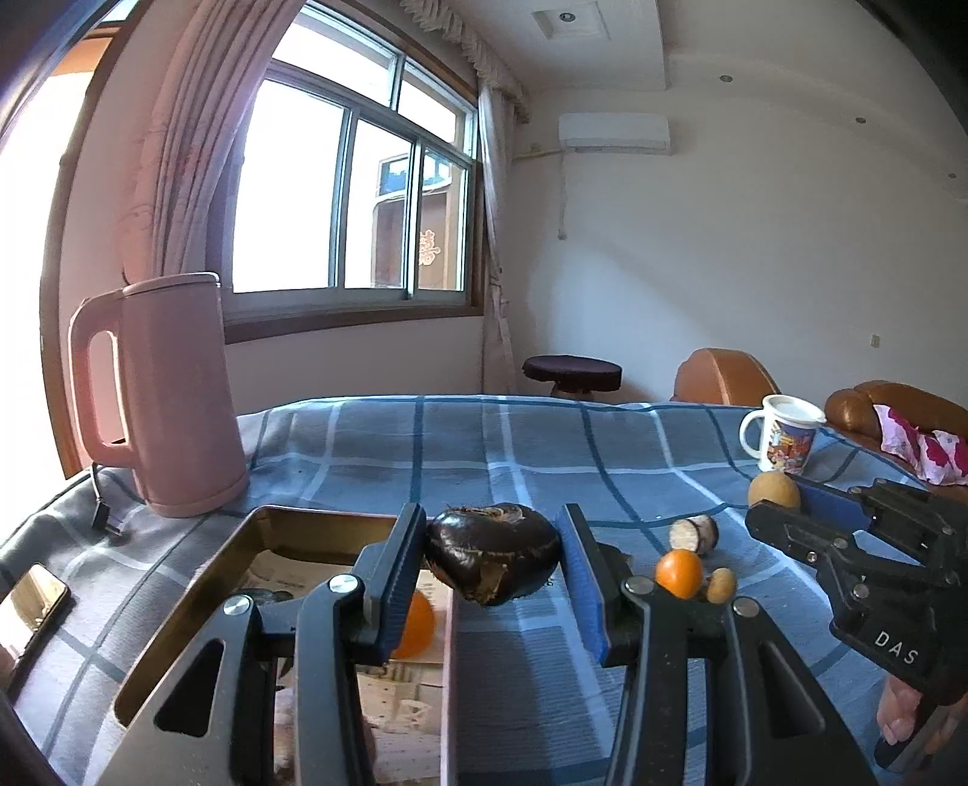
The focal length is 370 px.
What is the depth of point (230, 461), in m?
0.316
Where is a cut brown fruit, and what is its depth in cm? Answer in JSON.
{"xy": [694, 534], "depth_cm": 25.0}
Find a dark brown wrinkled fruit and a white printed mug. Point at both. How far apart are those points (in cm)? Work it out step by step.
Dark brown wrinkled fruit: pixel (492, 551), depth ≈ 9.6 cm
White printed mug: pixel (784, 433), depth ≈ 36.8 cm
Difference in the image plane ≈ 38.2 cm
Depth difference = 36.8 - 9.6 = 27.2 cm
Distance = sqrt(difference in the image plane^2 + depth difference^2) = sqrt(38.2^2 + 27.2^2) = 46.9 cm
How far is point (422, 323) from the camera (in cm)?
189.4
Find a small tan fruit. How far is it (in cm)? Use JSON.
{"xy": [722, 584], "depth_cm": 20.0}
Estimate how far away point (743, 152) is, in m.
1.643
